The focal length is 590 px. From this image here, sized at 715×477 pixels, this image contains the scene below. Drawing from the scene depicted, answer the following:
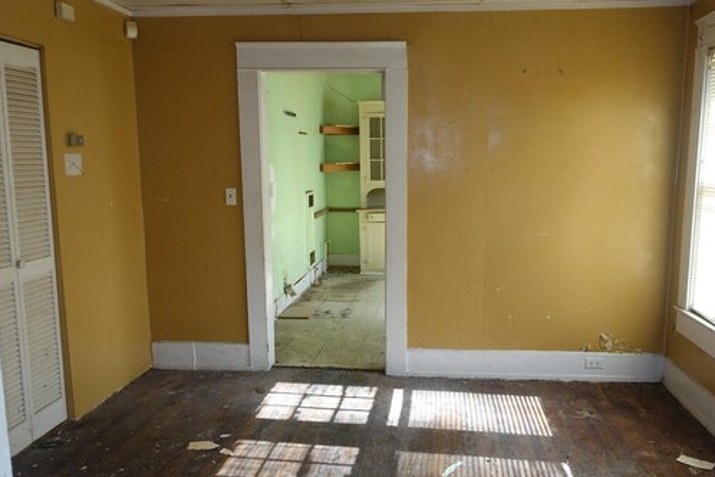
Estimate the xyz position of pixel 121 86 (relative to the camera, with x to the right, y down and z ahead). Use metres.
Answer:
(-1.66, -1.07, 4.38)

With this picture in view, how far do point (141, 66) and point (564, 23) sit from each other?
3.05 metres

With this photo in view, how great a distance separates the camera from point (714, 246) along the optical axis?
3515 mm

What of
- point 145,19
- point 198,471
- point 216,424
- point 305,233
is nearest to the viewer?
point 198,471

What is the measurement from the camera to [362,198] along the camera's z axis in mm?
8506

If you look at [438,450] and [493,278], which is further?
[493,278]

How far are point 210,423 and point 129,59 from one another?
2656mm

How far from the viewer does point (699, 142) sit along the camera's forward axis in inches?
145

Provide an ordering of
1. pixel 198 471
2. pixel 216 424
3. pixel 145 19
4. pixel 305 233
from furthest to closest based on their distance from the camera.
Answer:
pixel 305 233
pixel 145 19
pixel 216 424
pixel 198 471

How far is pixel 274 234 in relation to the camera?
20.1 feet

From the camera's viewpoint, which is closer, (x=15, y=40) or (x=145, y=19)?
(x=15, y=40)

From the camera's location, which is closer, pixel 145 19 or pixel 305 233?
pixel 145 19

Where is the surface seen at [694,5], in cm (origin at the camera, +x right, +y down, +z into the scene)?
(223, -155, 385)

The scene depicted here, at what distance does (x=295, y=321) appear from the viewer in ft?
19.7

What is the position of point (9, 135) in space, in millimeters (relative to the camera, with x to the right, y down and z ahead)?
(-1842, -542, 3314)

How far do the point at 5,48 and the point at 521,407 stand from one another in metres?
3.66

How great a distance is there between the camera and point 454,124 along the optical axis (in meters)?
4.26

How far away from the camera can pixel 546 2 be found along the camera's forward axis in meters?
4.03

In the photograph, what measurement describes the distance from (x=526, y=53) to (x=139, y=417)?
3540mm

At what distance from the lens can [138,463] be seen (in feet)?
10.8

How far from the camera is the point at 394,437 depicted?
3495 millimetres

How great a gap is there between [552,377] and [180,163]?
10.5ft

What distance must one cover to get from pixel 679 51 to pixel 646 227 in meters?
1.22
